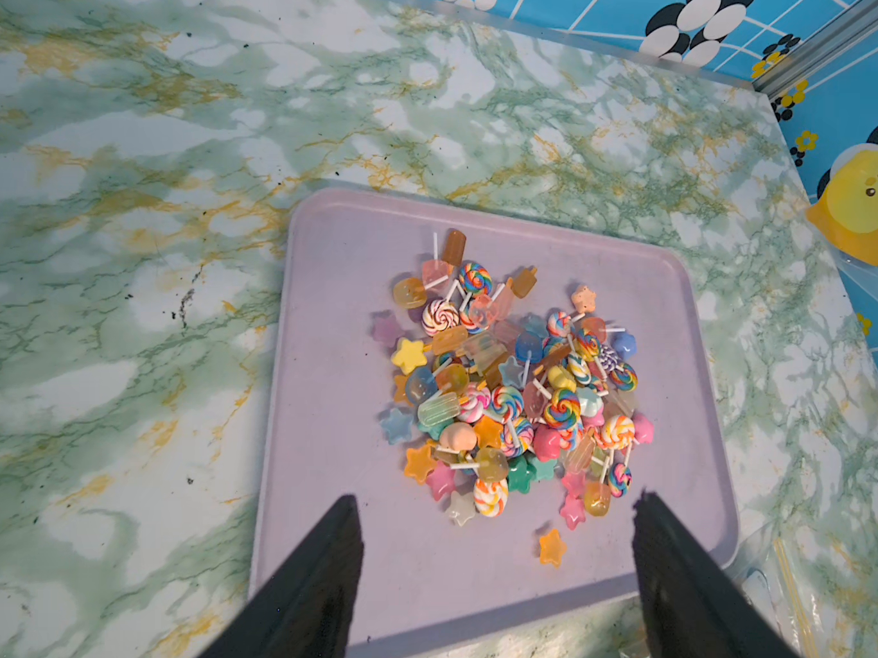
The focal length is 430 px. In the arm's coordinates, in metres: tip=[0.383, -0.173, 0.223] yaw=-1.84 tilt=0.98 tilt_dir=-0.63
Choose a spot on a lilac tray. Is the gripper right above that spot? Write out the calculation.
Lilac tray: at (454, 583)
Going straight down, the gripper lands at: (331, 493)
Gap right in the image ≈ 0.083 m
Gap up in the image ≈ -0.050 m
Image right, in the arm's axes = (cos(yaw), sin(yaw)) = (cos(-1.84), sin(-1.84)) = (-0.266, -0.964)
Image up, in the arm's axes = (-sin(yaw), cos(yaw)) = (0.964, -0.266)
Move = gap right × image right + gap up × image up = 0.083 × (-0.266, -0.964) + (-0.050) × (0.964, -0.266) = (-0.070, -0.067) m
New position = tip + move = (0.383, -0.173) + (-0.070, -0.067) = (0.313, -0.240) m
Distance to move = √((-0.070)² + (-0.067)²) = 0.097 m
Lined up (within 0.02 m)? 0.097 ≥ 0.02, so no
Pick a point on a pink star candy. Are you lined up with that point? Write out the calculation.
Pink star candy: at (574, 509)
Going straight down, the gripper lands at: (331, 493)
Gap right in the image ≈ 0.180 m
Gap up in the image ≈ -0.013 m
Image right, in the arm's axes = (cos(yaw), sin(yaw)) = (cos(-1.84), sin(-1.84)) = (-0.266, -0.964)
Image up, in the arm's axes = (-sin(yaw), cos(yaw)) = (0.964, -0.266)
Move = gap right × image right + gap up × image up = 0.180 × (-0.266, -0.964) + (-0.013) × (0.964, -0.266) = (-0.060, -0.170) m
New position = tip + move = (0.383, -0.173) + (-0.060, -0.170) = (0.323, -0.343) m
Distance to move = √((-0.060)² + (-0.170)²) = 0.180 m
Lined up (within 0.02 m)? 0.180 ≥ 0.02, so no
